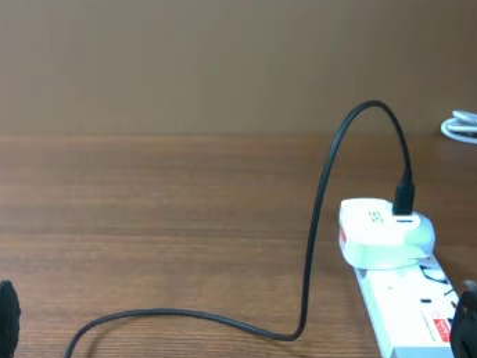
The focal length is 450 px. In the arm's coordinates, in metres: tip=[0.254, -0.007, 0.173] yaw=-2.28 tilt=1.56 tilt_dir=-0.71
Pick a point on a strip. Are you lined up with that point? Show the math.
Strip: at (416, 312)
Where the gripper would land if lowered vertically: below the image
Gap right in the image ≈ 0.125 m
Gap up in the image ≈ 0.161 m
Image right, in the arm's axes = (cos(yaw), sin(yaw)) = (cos(-2.28), sin(-2.28)) = (-0.651, -0.759)
Image up, in the arm's axes = (-sin(yaw), cos(yaw)) = (0.759, -0.651)
Move = gap right · image right + gap up · image up = 0.125 · (-0.651, -0.759) + 0.161 · (0.759, -0.651) = (0.041, -0.200) m
Goal = tip + move = (0.254, -0.007) + (0.041, -0.200) = (0.295, -0.207) m
Length of the move = √(0.041² + (-0.200)²) = 0.204 m
Lined up (within 0.02 m)? 0.204 ≥ 0.02, so no
